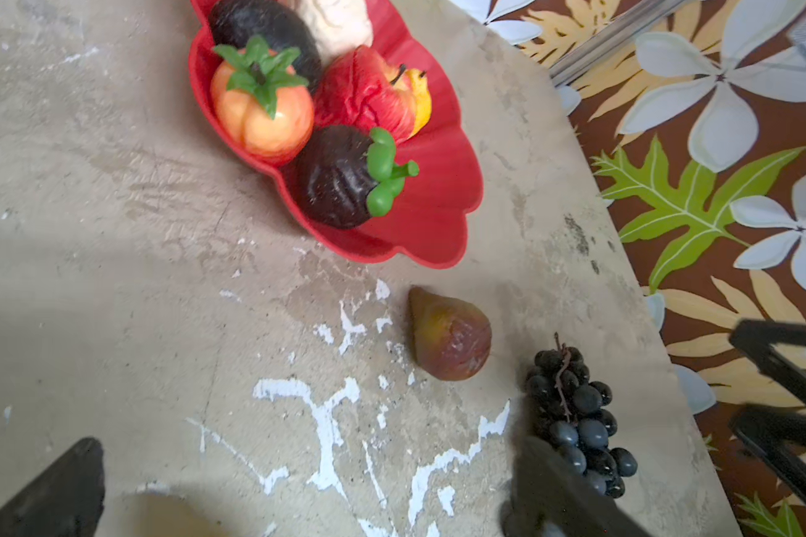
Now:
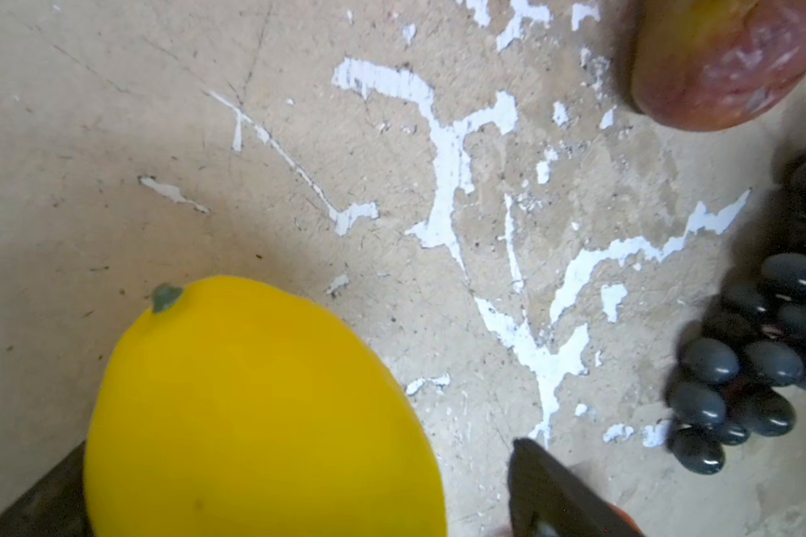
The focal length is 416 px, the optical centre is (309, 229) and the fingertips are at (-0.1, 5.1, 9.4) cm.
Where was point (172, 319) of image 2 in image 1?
out of view
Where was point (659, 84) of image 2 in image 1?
[427, 360]
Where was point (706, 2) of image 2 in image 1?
[434, 319]
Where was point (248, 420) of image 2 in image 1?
out of view
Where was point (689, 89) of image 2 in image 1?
[440, 363]
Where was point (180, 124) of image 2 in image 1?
[169, 443]
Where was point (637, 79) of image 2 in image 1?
[418, 354]
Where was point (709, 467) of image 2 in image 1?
out of view
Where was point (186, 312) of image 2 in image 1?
out of view
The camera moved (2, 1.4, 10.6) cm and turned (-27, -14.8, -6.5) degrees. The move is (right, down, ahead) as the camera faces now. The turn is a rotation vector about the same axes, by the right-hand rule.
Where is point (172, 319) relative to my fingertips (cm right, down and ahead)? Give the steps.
Same point in image 1: out of view, so can't triangulate
Depth ≈ 7.5 cm
Right of the camera = (x - centre x) × depth / focal length = (172 - 309) × 7.5 / 416 = -2.5 cm
Down from the camera = (y - centre y) × depth / focal length = (319 - 229) × 7.5 / 416 = 1.6 cm
From the fingertips = (right, down, depth) - fingertips = (-2.5, 1.6, 7.5) - (-0.1, 5.1, 9.4) = (-2.4, -3.5, -1.9) cm
If I closed now, would that point be between the fingertips? no
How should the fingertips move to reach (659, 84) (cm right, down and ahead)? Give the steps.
Same point in image 1: (427, 360)
Lens distortion: small
Without the rotation = (427, 360) rotated by (27, 14.8, 6.5) degrees = (542, 182)
Shift in x = 542 - 659 = -117 px
Pixels from centre = 542 - 309 = 233 px
Depth = (focal length × move right - pixels from centre × move ahead) / shift = (416 × 2 - 233 × 10.6) / (-117) = (832 - 2469.8) / (-117) = -1637.8 / (-117) = 14.0 cm
Right of the camera ≈ 11.8 cm
Down from the camera ≈ -4.6 cm
From the fingertips = (right, down, depth) - fingertips = (11.8, -4.6, 14.0) - (-0.1, 5.1, 9.4) = (11.9, -9.7, 4.6) cm
If I closed now, would that point be between the fingertips? no
